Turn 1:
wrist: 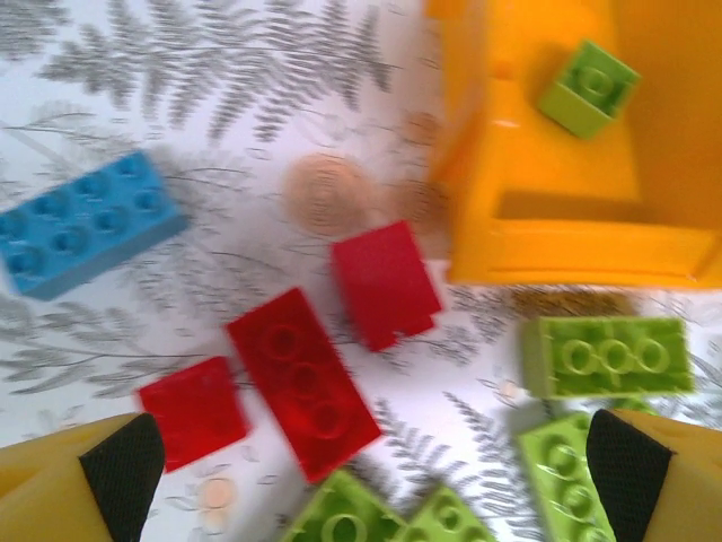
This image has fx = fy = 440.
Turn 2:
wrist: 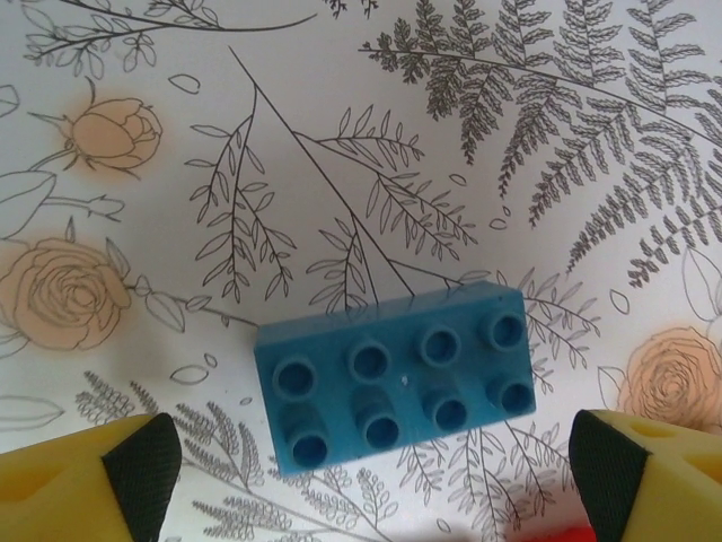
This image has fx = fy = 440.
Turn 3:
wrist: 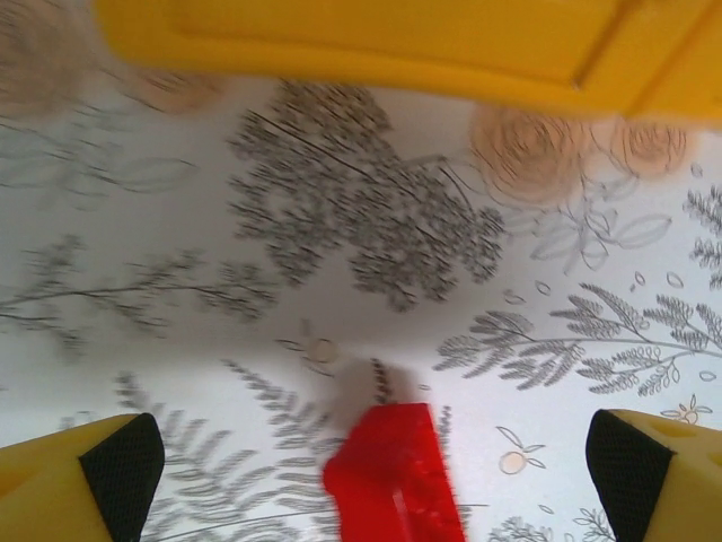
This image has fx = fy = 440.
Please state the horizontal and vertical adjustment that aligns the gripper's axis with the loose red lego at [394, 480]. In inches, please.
Right by 0.2 in, down by 0.8 in

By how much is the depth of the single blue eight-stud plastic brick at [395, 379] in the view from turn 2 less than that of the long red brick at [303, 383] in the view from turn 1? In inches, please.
2.4 in

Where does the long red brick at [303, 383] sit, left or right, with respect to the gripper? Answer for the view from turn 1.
Left

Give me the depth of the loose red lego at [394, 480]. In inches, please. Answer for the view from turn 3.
4.2 in

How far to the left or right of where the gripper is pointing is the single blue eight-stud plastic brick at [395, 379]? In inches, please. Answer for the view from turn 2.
Right by 0.2 in

